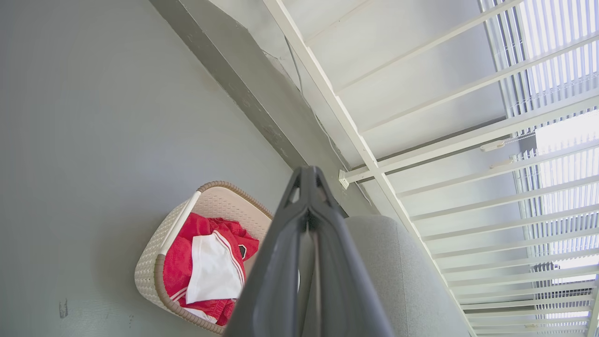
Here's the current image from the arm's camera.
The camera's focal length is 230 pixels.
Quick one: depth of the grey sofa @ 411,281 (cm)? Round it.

The grey sofa @ 411,281 sits about 57 centimeters away.

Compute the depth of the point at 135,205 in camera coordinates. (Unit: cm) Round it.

Estimated at 42 centimeters.

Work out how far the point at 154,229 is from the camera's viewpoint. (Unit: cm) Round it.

About 43 centimeters from the camera.

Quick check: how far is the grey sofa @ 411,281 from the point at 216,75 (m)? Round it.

Somewhere around 0.79 meters.

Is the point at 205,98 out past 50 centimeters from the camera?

Yes

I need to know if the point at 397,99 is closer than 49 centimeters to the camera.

No

